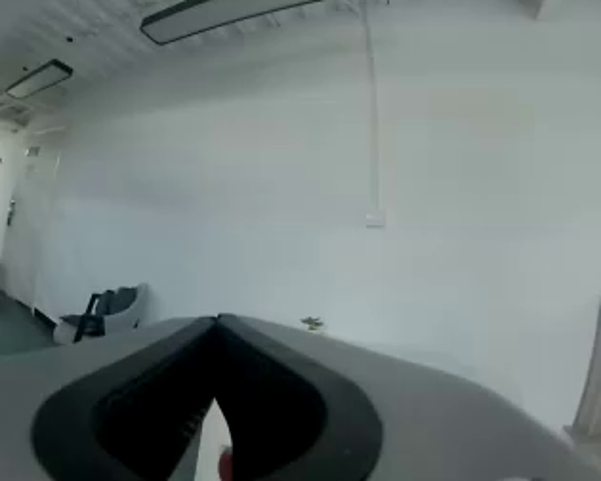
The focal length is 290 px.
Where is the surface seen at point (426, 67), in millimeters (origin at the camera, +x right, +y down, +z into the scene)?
(709, -853, 1340)

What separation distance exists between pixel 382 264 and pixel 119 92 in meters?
2.480

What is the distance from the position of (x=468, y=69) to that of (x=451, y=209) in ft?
2.375

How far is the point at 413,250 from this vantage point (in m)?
1.354

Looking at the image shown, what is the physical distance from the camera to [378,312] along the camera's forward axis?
1.381 metres

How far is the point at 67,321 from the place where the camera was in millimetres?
1352

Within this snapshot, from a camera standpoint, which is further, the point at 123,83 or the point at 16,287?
the point at 16,287

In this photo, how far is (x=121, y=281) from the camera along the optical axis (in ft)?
5.890

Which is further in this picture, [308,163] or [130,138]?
[130,138]

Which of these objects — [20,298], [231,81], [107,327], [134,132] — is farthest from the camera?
[20,298]

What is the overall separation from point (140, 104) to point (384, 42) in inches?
73.14

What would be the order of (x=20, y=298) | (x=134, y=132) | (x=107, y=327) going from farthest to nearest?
1. (x=20, y=298)
2. (x=134, y=132)
3. (x=107, y=327)

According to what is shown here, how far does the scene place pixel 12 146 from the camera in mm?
2558

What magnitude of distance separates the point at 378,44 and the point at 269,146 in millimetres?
855

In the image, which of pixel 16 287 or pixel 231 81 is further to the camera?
pixel 16 287

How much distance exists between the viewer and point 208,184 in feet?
5.403

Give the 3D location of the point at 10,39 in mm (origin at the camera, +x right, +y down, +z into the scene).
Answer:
(-2409, -1640, 1217)

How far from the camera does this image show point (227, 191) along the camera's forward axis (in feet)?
5.292

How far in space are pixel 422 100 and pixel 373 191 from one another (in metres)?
0.536

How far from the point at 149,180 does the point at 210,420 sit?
5.051 ft

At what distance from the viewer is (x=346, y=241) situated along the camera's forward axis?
1.433m

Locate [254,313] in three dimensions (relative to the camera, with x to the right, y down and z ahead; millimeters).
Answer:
(-230, 393, 1531)

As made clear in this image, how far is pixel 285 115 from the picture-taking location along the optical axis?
1538 mm
